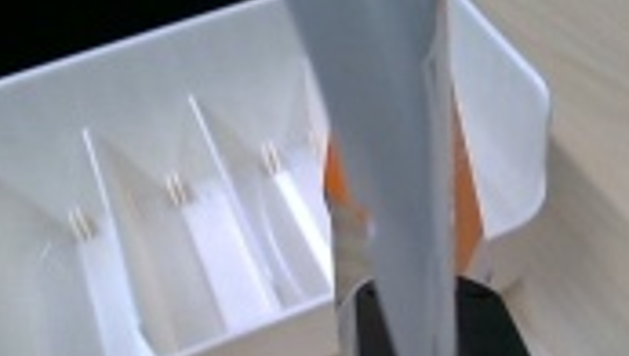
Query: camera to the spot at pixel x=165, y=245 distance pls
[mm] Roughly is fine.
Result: 383 millimeters
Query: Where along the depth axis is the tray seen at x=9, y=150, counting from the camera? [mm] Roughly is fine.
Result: 358 millimeters
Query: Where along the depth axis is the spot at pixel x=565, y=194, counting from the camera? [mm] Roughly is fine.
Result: 379 millimeters
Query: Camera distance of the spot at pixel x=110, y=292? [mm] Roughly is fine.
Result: 371 millimeters
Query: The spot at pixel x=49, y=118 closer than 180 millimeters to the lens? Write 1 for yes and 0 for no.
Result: 0
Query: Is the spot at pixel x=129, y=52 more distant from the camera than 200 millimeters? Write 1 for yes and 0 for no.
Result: 1
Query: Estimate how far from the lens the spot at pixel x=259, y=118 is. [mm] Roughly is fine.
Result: 394 millimeters
